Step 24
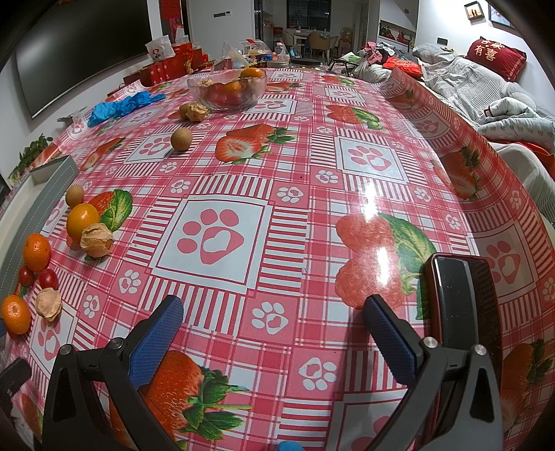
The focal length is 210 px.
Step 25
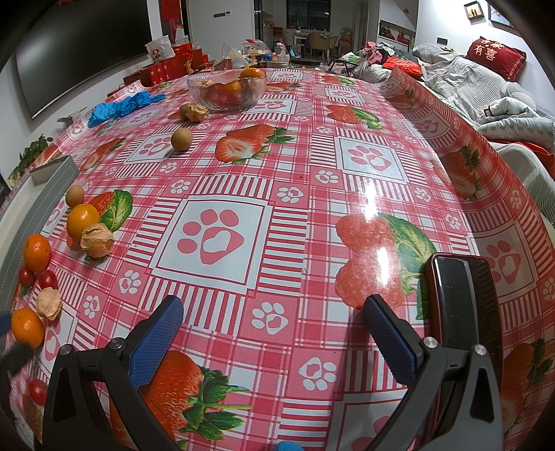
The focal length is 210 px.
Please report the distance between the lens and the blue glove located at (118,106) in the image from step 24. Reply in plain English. The image puts the blue glove located at (118,106) in the image from step 24 at a depth of 14.1 in.
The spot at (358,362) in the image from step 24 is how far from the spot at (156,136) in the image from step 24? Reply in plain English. The straight-line distance between the spot at (156,136) in the image from step 24 and the spot at (358,362) in the image from step 24 is 12.9 in.
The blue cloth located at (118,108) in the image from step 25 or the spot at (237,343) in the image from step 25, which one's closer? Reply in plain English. Of the spot at (237,343) in the image from step 25 and the blue cloth located at (118,108) in the image from step 25, the shallower in depth is the spot at (237,343) in the image from step 25.
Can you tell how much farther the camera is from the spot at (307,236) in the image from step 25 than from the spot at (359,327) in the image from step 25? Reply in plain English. The spot at (307,236) in the image from step 25 is more remote from the camera than the spot at (359,327) in the image from step 25 by 1.4 in.
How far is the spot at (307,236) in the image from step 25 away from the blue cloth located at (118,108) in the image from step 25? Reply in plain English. The estimated distance from the blue cloth located at (118,108) in the image from step 25 to the spot at (307,236) in the image from step 25 is 22.2 in.
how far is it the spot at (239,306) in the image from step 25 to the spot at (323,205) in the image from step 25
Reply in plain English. Going straight from the spot at (239,306) in the image from step 25 to the spot at (323,205) in the image from step 25 covers 3.7 in.
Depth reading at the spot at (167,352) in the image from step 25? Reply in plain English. The z-distance from the camera to the spot at (167,352) in the image from step 25 is 3.8 in.
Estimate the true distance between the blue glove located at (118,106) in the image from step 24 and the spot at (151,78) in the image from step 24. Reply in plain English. The actual distance between the blue glove located at (118,106) in the image from step 24 and the spot at (151,78) in the image from step 24 is close to 63.7 in.
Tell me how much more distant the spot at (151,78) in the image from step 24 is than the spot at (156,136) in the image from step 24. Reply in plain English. With the spot at (156,136) in the image from step 24 set to zero depth, the spot at (151,78) in the image from step 24 sits at 41.7 in.
